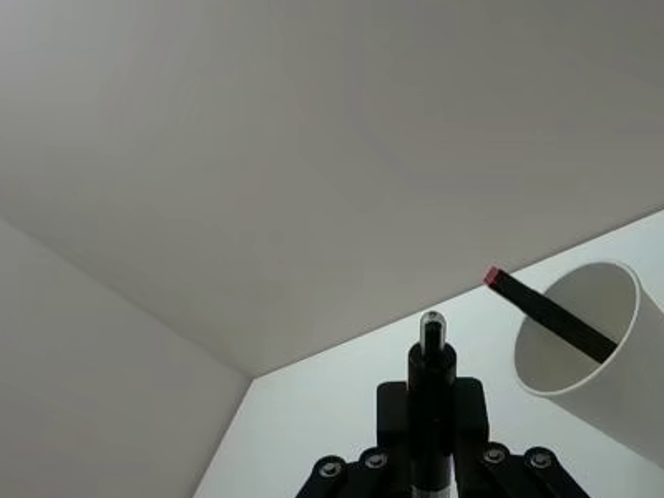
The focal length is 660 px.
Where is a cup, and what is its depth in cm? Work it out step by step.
Location: (641, 379)
Opposite edges: (598, 429), (663, 313)
Size in the image = √((663 − 598)² + (429 − 313)²) = 133 px
Actual size ≈ 7.5 cm
Depth = focal length × actual size / size in the image = 660 × 7.5 / 133 = 37.2 cm
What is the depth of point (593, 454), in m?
0.451
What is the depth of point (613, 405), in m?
0.356
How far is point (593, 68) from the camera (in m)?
0.477
